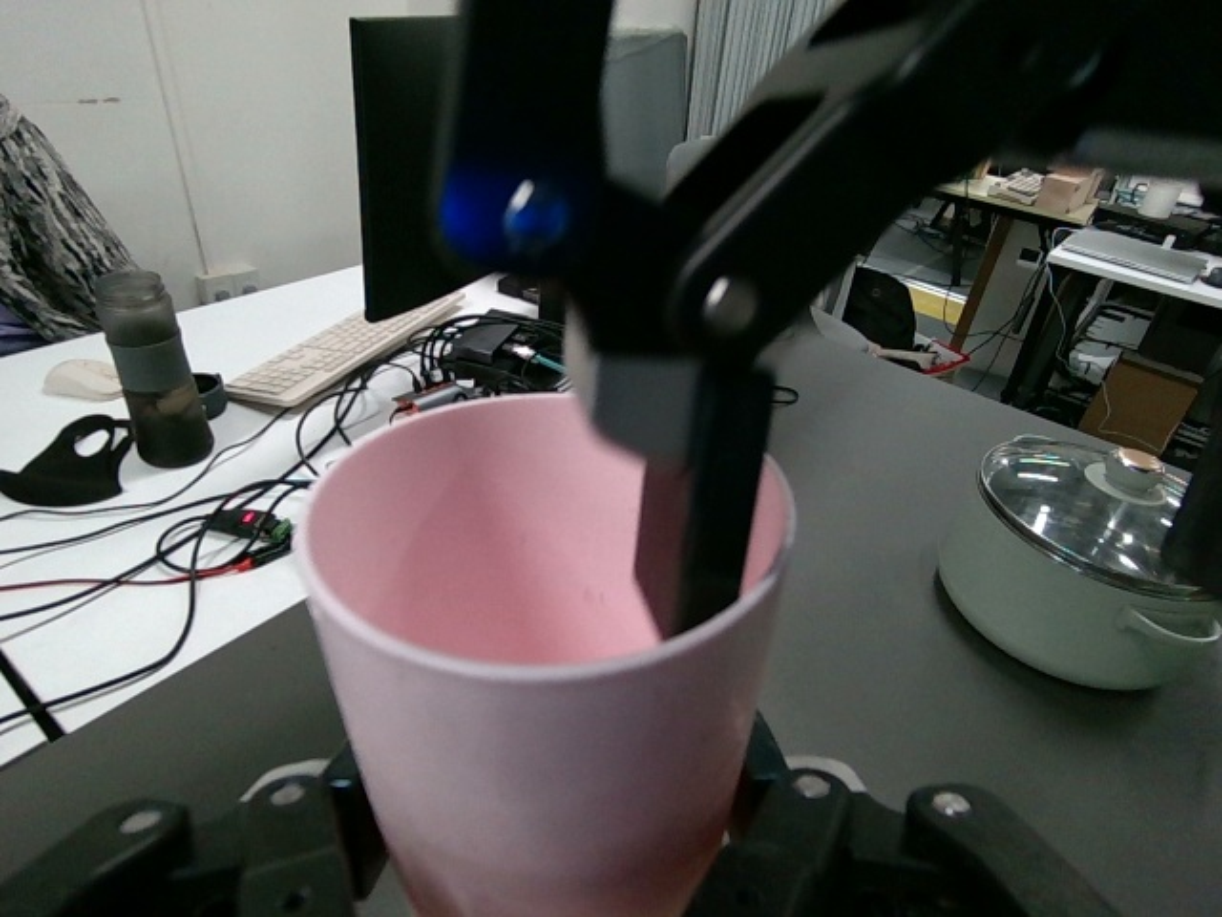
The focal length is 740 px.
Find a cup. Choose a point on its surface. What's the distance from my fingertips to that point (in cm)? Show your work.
Where the fingertips would meet: pixel (570, 746), depth ≈ 16.4 cm
Cup: pixel (548, 749), depth ≈ 8.5 cm
Forward = object depth − fingertip depth = 8.5 − 16.4 = -7.9 cm
Right of the fingertips ≈ 0.2 cm
Down from the fingertips ≈ -3.0 cm
Straight-line distance = √(forward² + right² + down²) = √((-7.9)² + 0.2² + (-3.0)²) = 8.5 cm
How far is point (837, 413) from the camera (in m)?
1.089
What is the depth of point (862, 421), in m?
1.080
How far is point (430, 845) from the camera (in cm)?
10.1
